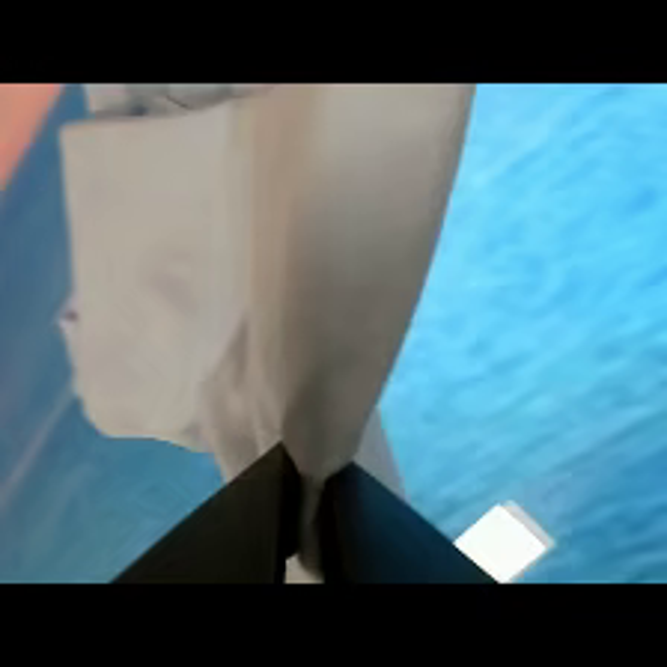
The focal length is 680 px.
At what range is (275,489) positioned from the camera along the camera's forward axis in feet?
0.444

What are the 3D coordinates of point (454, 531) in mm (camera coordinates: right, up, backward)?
(90, -88, -372)

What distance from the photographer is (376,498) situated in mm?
129

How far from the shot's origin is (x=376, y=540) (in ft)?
0.366

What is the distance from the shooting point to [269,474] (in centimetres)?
14.3

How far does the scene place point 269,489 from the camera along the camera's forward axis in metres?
0.134

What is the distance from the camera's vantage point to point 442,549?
112mm

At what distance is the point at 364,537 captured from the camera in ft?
0.374

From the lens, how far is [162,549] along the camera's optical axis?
110mm

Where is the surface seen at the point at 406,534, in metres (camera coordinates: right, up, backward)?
(0.020, -0.028, -0.115)

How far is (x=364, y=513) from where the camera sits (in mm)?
123
